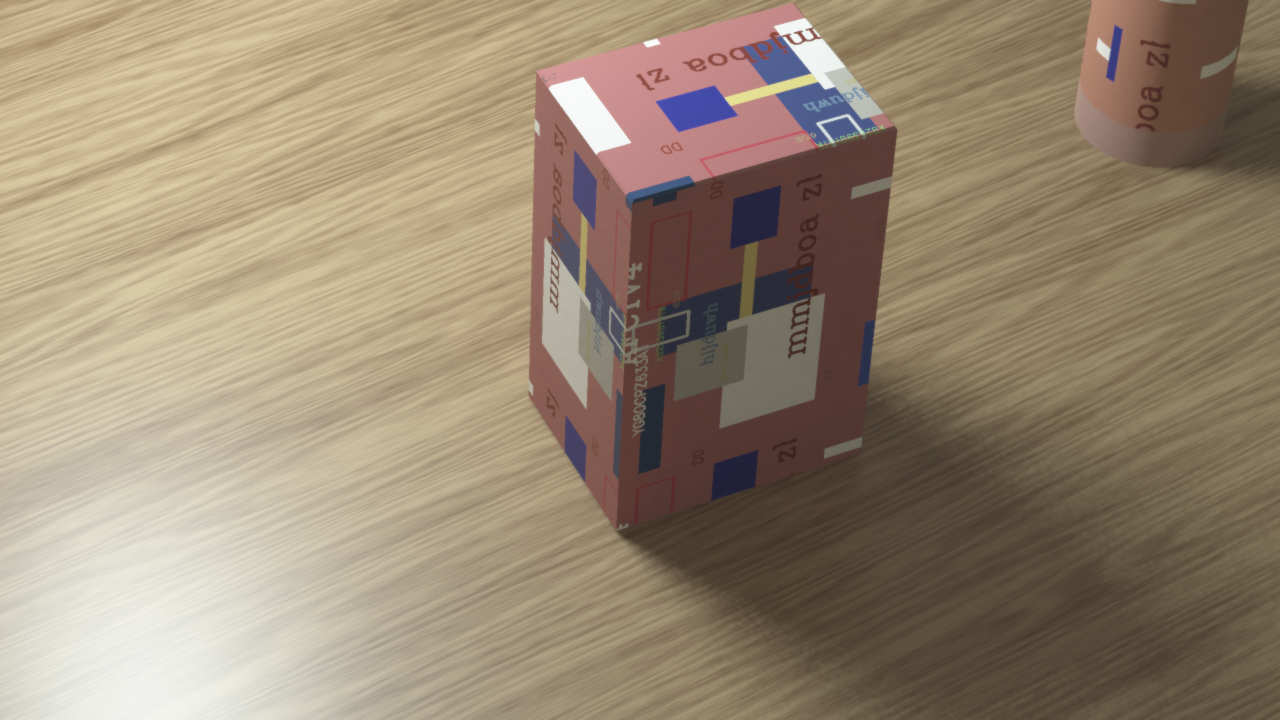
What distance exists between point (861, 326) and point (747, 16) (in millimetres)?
95

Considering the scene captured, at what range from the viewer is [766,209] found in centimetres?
94.2

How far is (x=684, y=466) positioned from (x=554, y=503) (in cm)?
4.2

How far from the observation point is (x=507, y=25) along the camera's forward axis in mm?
1178

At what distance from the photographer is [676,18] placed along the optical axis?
118.4 cm

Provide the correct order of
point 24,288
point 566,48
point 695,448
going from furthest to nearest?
1. point 566,48
2. point 24,288
3. point 695,448

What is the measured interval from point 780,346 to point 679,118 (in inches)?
3.10

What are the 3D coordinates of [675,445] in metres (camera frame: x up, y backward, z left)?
(-0.025, -0.990, -0.010)

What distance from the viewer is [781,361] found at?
38.84 inches

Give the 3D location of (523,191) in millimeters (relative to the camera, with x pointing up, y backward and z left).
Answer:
(54, -1114, 38)

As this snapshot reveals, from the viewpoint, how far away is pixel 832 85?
957mm

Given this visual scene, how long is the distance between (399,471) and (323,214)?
0.391 feet

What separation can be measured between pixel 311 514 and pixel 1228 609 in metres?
0.266

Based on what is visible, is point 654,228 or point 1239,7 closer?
point 654,228

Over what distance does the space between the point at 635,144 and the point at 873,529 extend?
0.148m

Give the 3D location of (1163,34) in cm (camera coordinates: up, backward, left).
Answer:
(10.4, -109.8, -16.7)

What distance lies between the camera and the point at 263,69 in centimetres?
115.5

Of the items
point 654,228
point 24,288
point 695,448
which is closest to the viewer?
point 654,228

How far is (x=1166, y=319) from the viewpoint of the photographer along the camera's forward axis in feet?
3.545

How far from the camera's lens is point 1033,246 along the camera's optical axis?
110.4cm

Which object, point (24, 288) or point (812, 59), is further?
point (24, 288)

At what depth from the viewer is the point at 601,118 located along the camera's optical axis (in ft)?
3.092
